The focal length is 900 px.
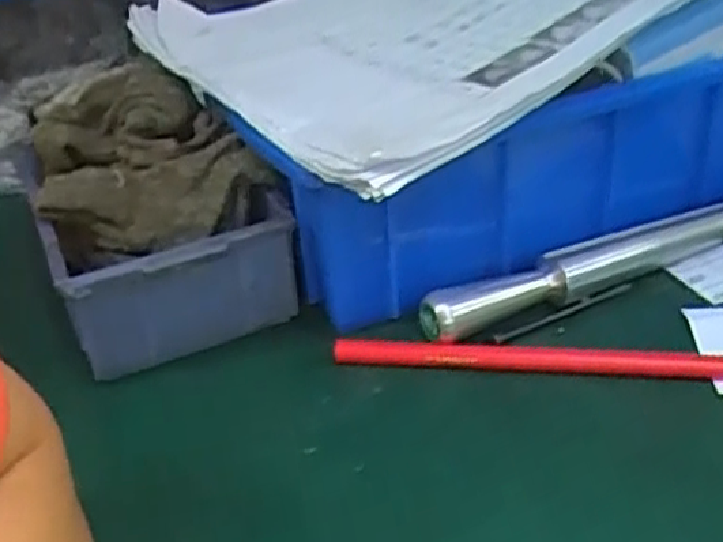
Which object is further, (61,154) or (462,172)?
(61,154)

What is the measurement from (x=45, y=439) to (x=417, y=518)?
0.402 ft

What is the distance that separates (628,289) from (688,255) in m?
0.037

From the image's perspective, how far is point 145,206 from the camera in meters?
0.401

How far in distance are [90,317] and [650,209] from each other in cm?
24.9

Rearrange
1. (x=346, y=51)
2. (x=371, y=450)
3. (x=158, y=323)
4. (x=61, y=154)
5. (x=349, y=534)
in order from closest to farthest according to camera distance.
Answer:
(x=349, y=534)
(x=371, y=450)
(x=158, y=323)
(x=346, y=51)
(x=61, y=154)

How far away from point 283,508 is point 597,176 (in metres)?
0.193

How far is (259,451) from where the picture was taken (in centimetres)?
33.6

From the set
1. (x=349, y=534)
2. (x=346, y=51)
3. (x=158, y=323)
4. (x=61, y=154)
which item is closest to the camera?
(x=349, y=534)

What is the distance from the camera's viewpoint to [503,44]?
0.374 m

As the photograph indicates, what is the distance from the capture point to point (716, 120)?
0.398m

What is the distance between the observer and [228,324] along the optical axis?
385 mm

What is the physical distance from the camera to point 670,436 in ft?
1.053

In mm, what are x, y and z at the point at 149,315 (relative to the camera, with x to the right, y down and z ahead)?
(-86, 18, 365)

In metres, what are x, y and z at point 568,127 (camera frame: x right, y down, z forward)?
(0.084, -0.058, 0.362)

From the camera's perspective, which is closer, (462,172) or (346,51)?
(462,172)

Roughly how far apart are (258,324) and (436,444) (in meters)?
0.106

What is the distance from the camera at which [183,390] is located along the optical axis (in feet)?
1.225

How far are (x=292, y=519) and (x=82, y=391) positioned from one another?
12.3 centimetres

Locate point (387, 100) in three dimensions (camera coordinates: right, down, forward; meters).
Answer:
(0.011, -0.072, 0.380)

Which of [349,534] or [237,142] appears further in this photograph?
[237,142]

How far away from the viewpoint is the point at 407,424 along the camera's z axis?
335 mm

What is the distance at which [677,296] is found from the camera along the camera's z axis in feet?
1.270
